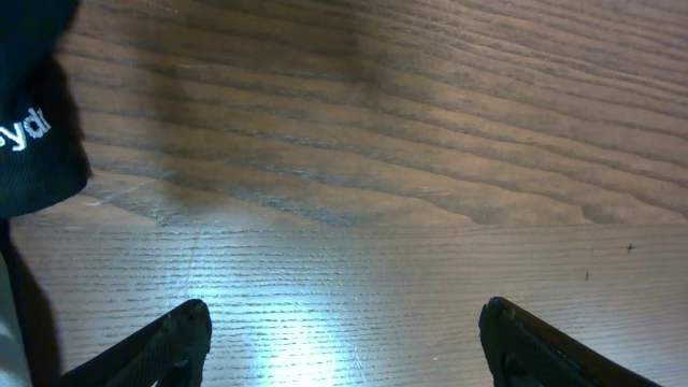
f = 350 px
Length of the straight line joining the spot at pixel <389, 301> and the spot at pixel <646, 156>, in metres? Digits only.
0.196
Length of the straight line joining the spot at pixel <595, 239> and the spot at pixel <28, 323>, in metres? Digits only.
0.308
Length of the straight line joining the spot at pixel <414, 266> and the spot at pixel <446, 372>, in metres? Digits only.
0.076
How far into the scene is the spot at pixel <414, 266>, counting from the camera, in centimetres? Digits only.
19.2
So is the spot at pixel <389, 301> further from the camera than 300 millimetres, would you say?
no
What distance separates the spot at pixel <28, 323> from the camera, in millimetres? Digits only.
145
